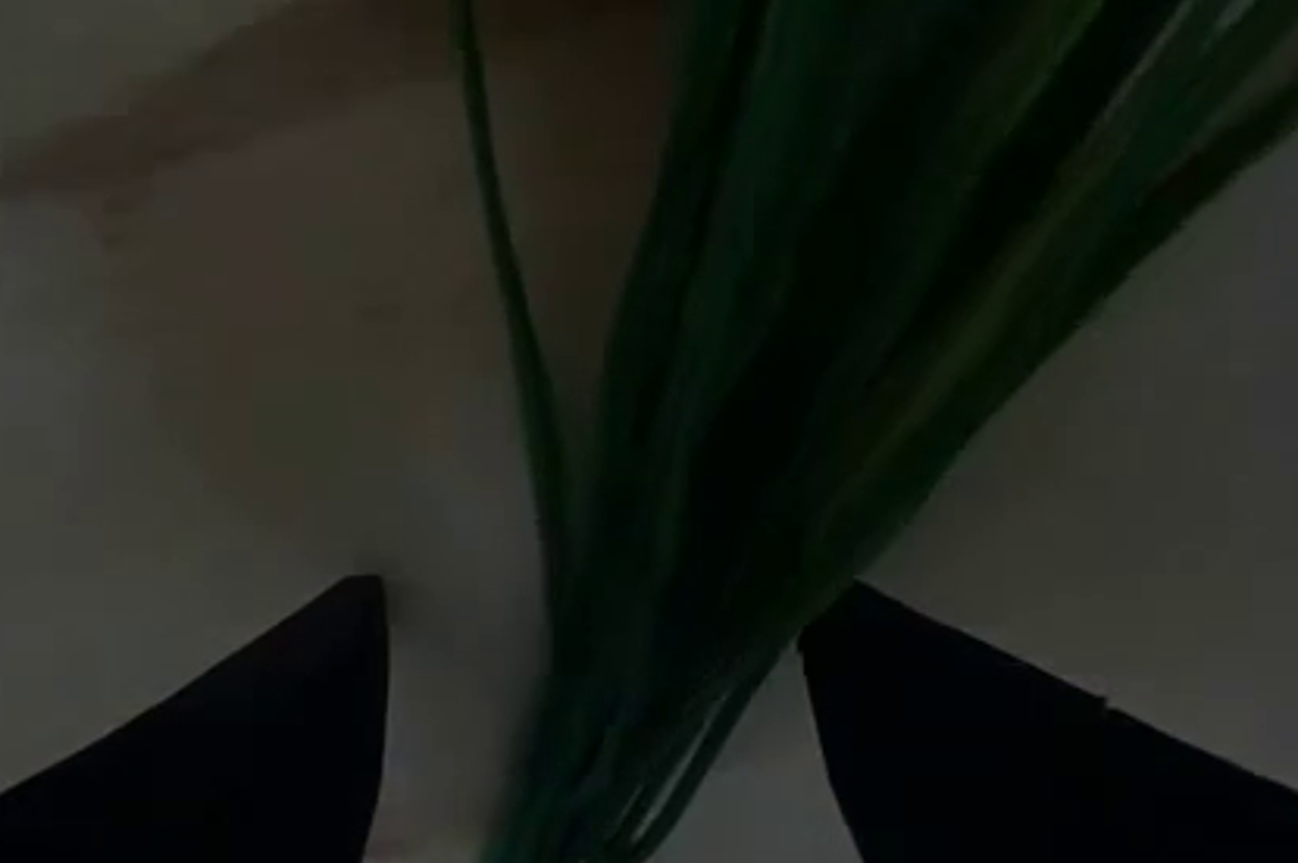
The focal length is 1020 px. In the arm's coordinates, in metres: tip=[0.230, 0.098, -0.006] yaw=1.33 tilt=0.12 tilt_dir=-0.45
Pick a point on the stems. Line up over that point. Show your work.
Stems: pixel (583, 611)
Where the gripper would land: (610, 614)
Gap right in the image ≈ -0.004 m
Gap up in the image ≈ 0.003 m
Image right, in the arm's axes = (cos(yaw), sin(yaw)) = (cos(1.33), sin(1.33)) = (0.238, 0.971)
Image up, in the arm's axes = (-sin(yaw), cos(yaw)) = (-0.971, 0.238)
Move = gap right × image right + gap up × image up = -0.004 × (0.238, 0.971) + 0.003 × (-0.971, 0.238) = (-0.004, -0.003) m
Target = tip + move = (0.230, 0.098) + (-0.004, -0.003) = (0.226, 0.095) m
Length of the move = √((-0.004)² + (-0.003)²) = 0.005 m
Already lined up (within 0.02 m)? 0.005 < 0.02, so yes
